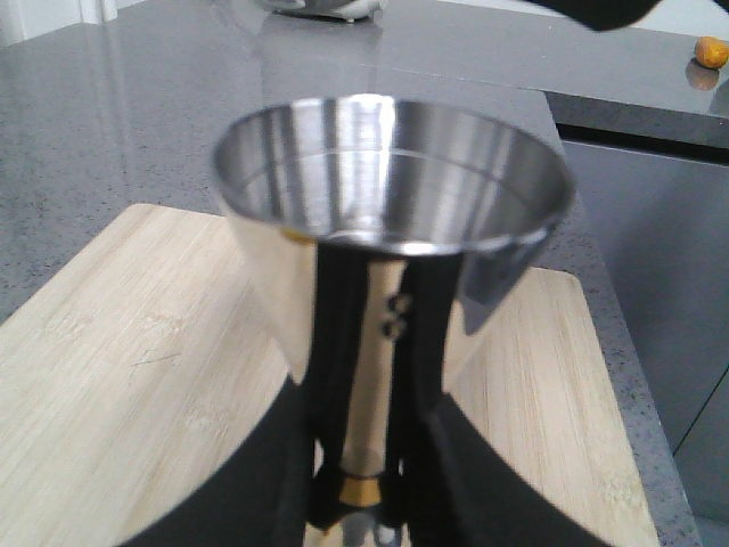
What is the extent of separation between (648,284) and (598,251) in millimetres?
515

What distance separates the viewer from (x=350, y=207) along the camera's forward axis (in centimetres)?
11.7

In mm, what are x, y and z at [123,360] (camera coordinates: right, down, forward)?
(-105, 48, 245)

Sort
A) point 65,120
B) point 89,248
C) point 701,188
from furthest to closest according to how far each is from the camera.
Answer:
1. point 701,188
2. point 65,120
3. point 89,248

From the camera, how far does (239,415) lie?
0.227m

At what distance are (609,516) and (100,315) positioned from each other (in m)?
0.232

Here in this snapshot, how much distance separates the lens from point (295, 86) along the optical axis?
25.29 inches

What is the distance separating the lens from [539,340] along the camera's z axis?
0.929ft

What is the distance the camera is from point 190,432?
0.714ft

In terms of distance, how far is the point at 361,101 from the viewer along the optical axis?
0.361 ft

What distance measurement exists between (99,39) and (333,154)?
0.725m

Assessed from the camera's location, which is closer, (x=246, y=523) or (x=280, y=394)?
(x=246, y=523)

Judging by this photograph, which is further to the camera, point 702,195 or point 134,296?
point 702,195

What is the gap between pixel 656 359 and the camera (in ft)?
2.996

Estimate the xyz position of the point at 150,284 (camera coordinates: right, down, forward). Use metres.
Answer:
(-0.110, 0.017, 0.290)

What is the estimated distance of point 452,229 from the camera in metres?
0.116

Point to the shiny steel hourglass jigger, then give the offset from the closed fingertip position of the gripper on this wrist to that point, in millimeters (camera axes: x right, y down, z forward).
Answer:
(386, 228), offset (5, -38, 3)

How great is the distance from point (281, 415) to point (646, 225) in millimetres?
825
